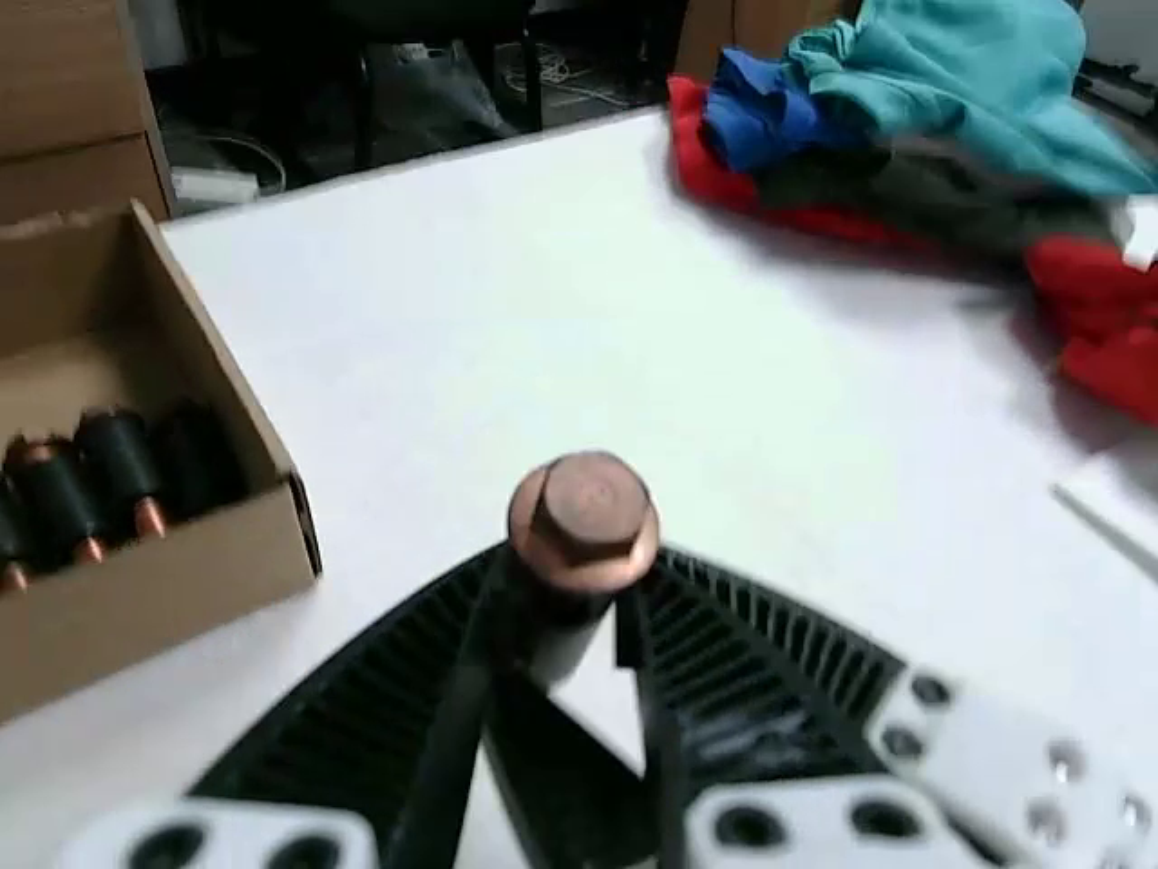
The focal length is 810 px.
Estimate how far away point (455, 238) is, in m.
0.40
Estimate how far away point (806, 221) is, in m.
0.41
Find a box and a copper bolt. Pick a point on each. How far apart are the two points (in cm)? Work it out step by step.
Box: pixel (105, 326), depth ≈ 31.9 cm
Copper bolt: pixel (581, 516), depth ≈ 11.8 cm
Gap in the image plane ≈ 19.3 cm
Depth gap = 31.9 - 11.8 = 20.1 cm
Distance = √(gap in the image plane² + depth gap²) = √(19.3² + 20.1²) = 27.9 cm
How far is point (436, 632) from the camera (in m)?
0.11
